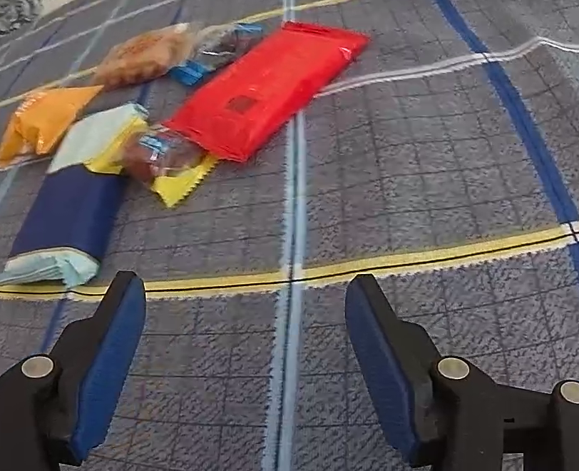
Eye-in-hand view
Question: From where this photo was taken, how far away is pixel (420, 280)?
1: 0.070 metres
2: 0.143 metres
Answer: 2

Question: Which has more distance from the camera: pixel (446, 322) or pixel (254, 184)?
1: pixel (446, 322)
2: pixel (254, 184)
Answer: 2

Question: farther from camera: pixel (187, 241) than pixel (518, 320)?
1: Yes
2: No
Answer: 1

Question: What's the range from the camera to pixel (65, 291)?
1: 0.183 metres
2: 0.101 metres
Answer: 1

